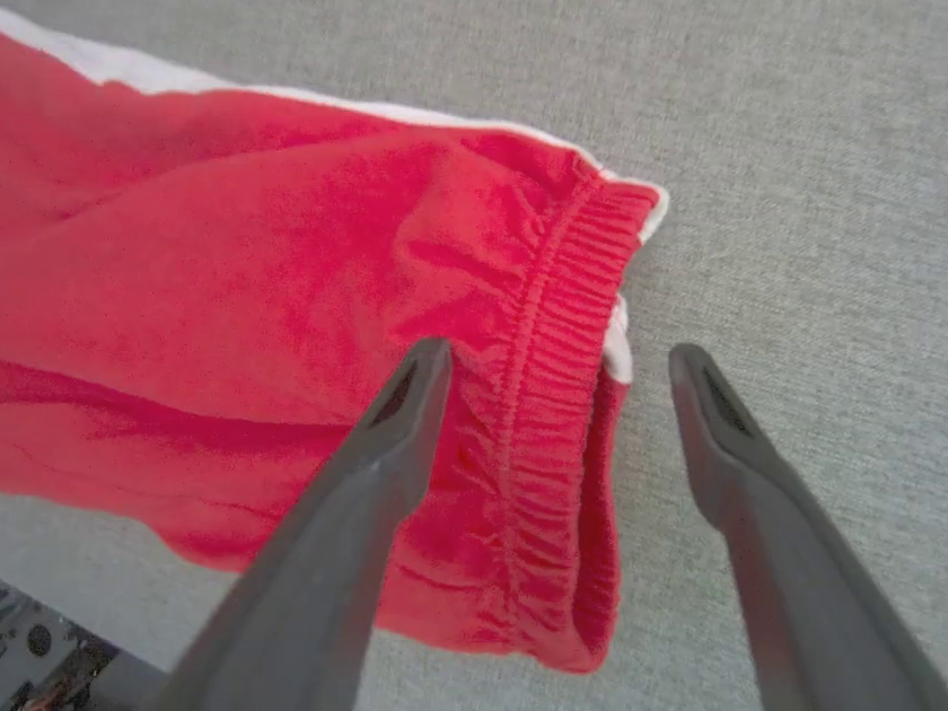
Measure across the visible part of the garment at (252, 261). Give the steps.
Real span ≈ 13.1 cm
Edge pixels: (176, 552), (297, 92)
Span in the image = sqrt((297 - 176)^2 + (552 - 92)^2) = 476 px
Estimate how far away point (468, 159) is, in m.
0.123
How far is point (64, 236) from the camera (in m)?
0.147
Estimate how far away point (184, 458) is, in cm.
14.6
